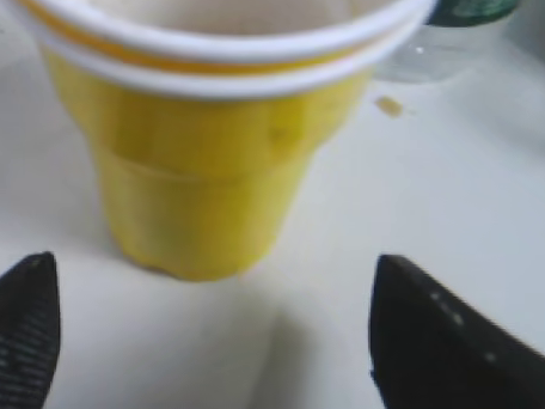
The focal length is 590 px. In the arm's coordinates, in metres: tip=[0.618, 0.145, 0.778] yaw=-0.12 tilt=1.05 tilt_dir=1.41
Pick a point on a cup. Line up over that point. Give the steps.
Cup: at (202, 195)
Spot straight below the gripper: (207, 340)
Offset right in the picture: about -0.003 m
Offset up in the picture: about 0.011 m
Picture right, in the arm's axes = (cos(yaw), sin(yaw)) = (cos(-0.12), sin(-0.12)) = (0.993, -0.120)
Picture up, in the arm's axes = (-sin(yaw), cos(yaw)) = (0.120, 0.993)
Move = offset right * picture right + offset up * picture up = -0.003 * (0.993, -0.120) + 0.011 * (0.120, 0.993) = (-0.002, 0.011) m
Target = tip + move = (0.618, 0.145) + (-0.002, 0.011) = (0.616, 0.156) m
Distance to move = sqrt((-0.002)^2 + 0.011^2) = 0.011 m
Already lined up (within 0.02 m)? 0.011 < 0.02, so yes
